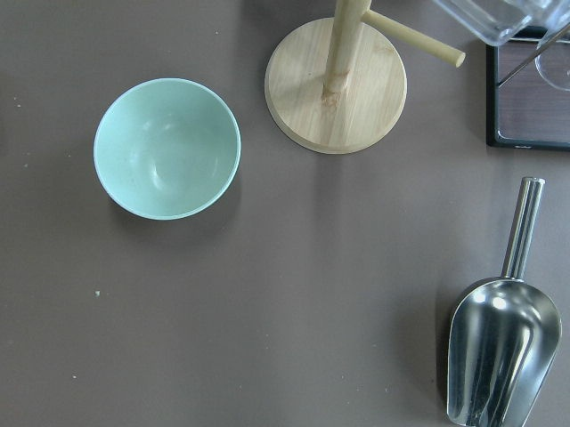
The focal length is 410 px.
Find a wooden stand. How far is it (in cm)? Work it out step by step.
Position in the image: (337, 88)
Edge pixels: (307, 23), (397, 117)
Size in the image = sqrt((397 - 307)^2 + (117 - 23)^2) = 130 px
Real size: about 14.0 cm
Distance from the camera = focal length * real size / size in the image = 410 * 14.0 / 130 = 44.2 cm
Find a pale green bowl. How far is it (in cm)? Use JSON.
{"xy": [166, 149], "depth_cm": 42.0}
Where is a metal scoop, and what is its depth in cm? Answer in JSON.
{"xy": [505, 324], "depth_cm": 37.4}
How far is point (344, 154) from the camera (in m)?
0.432
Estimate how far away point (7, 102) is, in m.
0.444
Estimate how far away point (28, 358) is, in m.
0.404
